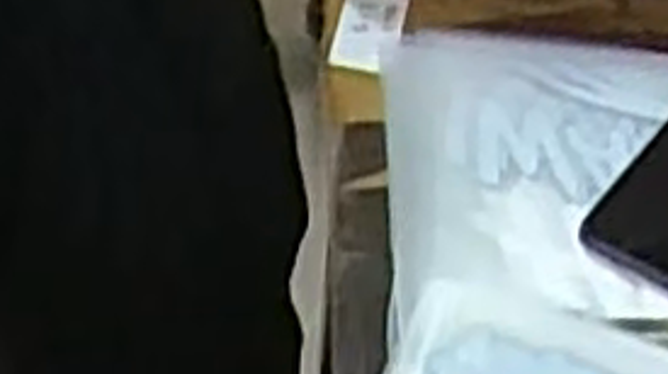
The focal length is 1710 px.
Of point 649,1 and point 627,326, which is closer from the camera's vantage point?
point 627,326

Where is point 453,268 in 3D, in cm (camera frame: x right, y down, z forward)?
(5.2, 3.6, 74.6)

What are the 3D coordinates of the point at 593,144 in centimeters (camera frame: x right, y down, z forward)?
(12.4, -2.0, 81.1)

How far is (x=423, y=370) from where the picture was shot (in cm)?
70.2

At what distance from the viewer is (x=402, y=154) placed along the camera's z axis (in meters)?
0.81

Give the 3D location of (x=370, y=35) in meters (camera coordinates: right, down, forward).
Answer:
(0.018, -0.076, 0.862)

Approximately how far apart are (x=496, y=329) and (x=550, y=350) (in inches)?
0.96

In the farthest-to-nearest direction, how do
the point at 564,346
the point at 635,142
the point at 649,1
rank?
the point at 649,1 → the point at 635,142 → the point at 564,346

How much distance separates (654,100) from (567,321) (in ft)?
0.51

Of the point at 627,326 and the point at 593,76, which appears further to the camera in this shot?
the point at 593,76

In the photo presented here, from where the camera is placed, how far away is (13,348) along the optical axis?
81.3 centimetres

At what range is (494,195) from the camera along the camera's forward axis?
793mm

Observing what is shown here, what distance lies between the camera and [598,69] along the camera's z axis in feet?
2.84

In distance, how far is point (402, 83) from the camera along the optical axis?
2.767 feet

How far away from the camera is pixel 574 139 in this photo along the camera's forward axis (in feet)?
2.68

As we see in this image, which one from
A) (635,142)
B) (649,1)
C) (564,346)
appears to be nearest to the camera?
(564,346)

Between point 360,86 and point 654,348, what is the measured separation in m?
0.21

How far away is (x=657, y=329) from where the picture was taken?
72.8 centimetres

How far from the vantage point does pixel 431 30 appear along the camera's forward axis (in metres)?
0.87

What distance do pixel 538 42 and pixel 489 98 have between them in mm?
63

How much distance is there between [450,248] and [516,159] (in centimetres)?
7.6

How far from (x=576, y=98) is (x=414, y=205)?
0.385 feet

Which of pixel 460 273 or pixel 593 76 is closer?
pixel 460 273
